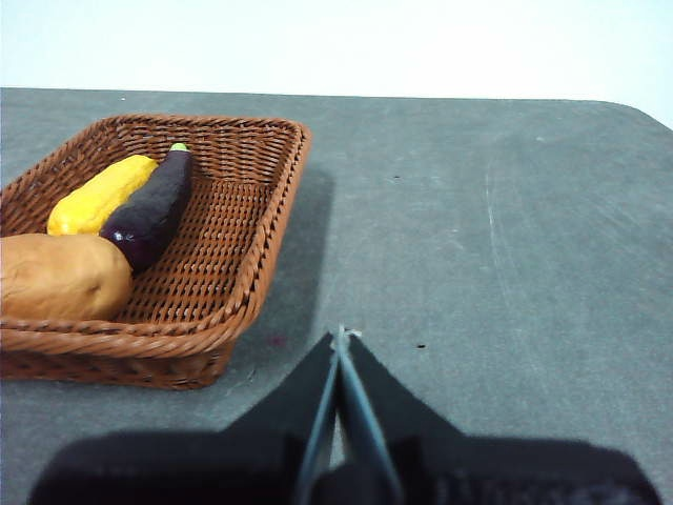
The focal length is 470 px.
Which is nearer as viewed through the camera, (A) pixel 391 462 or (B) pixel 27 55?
(A) pixel 391 462

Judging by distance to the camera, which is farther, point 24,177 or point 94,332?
point 24,177

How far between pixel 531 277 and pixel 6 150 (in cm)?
55.5

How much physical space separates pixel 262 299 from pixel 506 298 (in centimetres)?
18.3

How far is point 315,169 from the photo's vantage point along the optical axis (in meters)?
0.508

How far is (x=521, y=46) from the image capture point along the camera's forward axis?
26.60 inches

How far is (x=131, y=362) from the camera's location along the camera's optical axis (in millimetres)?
232

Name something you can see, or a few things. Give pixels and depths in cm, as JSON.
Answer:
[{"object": "basket", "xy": [226, 276], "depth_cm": 32.8}, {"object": "bare table", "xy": [505, 242], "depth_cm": 39.5}]

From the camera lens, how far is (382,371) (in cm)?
10.3

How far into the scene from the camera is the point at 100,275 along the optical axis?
256mm

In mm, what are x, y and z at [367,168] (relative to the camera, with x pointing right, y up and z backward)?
(24, 89, -513)

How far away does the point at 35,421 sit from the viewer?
24.4 cm

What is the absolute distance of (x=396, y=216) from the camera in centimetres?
42.9

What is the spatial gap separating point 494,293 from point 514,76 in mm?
483

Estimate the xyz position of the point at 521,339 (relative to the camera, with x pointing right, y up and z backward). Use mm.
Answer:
(112, -56, -302)

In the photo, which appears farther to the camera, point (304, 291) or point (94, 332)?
point (304, 291)

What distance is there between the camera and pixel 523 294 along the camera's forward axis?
339 mm

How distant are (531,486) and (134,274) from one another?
11.67 inches
